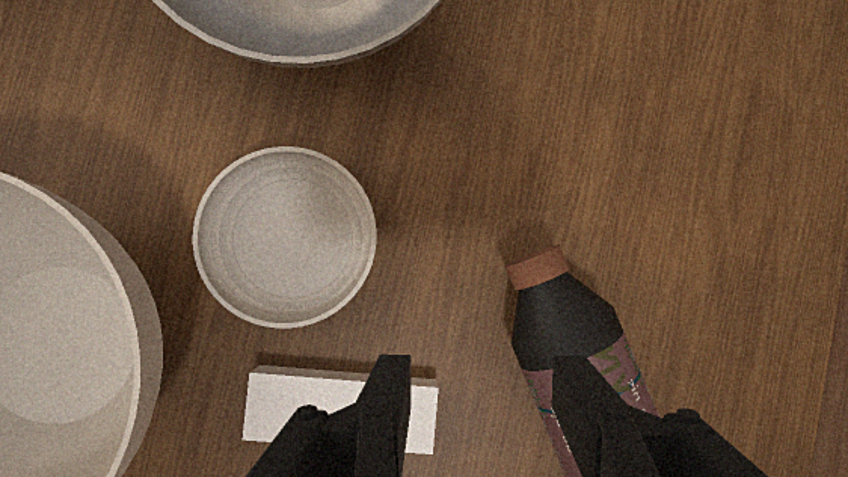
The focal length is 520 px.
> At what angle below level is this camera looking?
87 deg
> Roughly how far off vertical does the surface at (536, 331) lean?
39 deg
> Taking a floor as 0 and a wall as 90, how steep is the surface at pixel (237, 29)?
48 deg
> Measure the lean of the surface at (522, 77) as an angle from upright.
90 deg
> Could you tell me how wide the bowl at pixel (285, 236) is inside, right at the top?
4 inches
